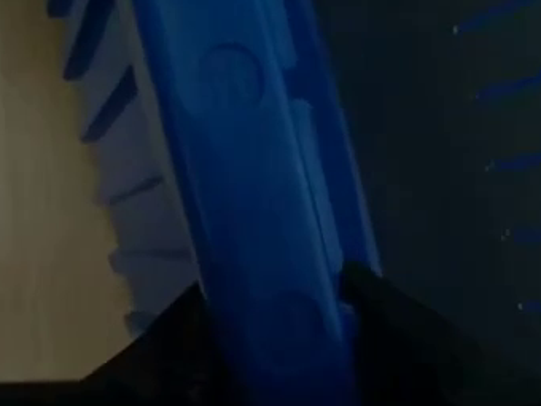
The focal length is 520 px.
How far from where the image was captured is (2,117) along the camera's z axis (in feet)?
0.789

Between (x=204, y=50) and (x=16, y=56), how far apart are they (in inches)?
8.21

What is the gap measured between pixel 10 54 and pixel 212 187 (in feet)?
0.707

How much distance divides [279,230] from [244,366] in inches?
0.80

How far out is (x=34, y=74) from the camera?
245mm

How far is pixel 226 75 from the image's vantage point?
0.075 meters

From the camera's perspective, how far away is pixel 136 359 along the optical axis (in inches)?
2.52

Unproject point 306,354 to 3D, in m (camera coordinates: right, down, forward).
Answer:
(0.005, 0.022, 0.077)

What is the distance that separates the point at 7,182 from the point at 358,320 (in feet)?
0.692

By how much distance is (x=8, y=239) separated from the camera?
23.9 centimetres

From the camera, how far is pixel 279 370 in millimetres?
76

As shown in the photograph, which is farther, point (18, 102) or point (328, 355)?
point (18, 102)

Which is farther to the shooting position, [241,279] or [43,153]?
[43,153]

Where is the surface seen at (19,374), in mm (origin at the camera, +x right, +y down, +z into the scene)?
(-118, 81, 236)

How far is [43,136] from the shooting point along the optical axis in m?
0.247

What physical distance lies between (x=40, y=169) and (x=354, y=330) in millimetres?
209

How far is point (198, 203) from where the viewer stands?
2.92 inches

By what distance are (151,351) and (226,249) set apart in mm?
18

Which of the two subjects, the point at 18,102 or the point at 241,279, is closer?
the point at 241,279

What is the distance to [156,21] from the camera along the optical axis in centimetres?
7.3

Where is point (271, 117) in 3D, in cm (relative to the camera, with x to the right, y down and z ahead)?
(0.0, -1.3, 7.7)
